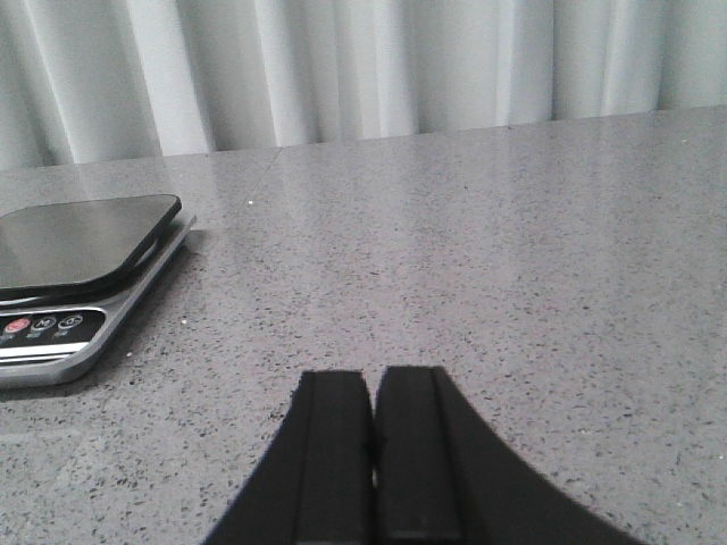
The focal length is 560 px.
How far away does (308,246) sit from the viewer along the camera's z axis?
1.348 feet

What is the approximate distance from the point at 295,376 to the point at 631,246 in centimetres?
23.1

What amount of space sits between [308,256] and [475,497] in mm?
333

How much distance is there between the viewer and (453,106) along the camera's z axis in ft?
2.274

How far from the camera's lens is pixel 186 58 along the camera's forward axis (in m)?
0.655

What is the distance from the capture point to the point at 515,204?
1.453 ft

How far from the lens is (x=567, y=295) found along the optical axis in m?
0.314

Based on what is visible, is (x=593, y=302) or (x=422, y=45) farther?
(x=422, y=45)

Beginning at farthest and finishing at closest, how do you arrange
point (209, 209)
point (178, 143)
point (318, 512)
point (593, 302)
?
point (178, 143), point (209, 209), point (593, 302), point (318, 512)

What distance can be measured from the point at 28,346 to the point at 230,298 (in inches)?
4.37

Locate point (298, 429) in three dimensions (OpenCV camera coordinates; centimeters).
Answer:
(-1.0, 2.7, 8.7)

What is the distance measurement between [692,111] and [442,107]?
282 mm

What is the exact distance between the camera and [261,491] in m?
0.073

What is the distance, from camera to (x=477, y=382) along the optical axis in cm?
25.5

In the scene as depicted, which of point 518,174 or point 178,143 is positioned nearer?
point 518,174

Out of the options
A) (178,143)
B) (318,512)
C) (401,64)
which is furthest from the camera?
(178,143)

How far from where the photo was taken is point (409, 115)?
682 millimetres

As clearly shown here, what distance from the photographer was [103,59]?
0.684 metres

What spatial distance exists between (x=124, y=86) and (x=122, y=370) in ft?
1.717

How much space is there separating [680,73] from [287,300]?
58.1 cm

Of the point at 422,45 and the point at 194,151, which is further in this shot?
the point at 194,151

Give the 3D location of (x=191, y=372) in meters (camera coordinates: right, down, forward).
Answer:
(-0.085, 0.057, 0.284)

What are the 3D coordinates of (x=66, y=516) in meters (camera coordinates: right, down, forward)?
(-0.109, 0.096, 0.210)
